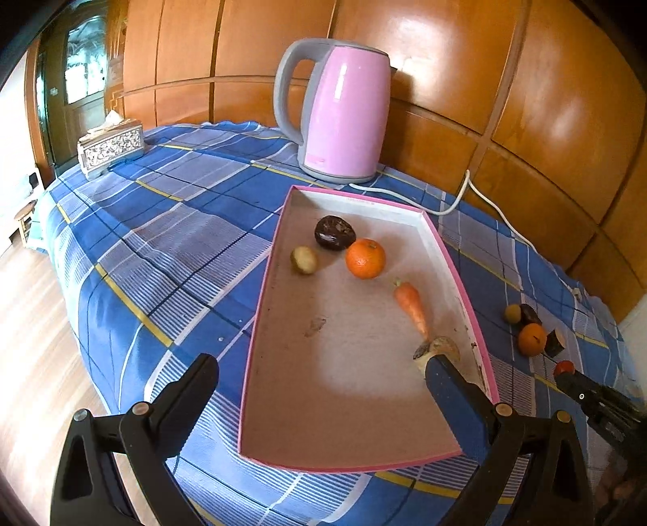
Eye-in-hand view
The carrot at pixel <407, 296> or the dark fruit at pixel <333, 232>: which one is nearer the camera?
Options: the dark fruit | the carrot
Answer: the carrot
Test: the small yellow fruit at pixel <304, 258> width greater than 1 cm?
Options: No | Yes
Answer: Yes
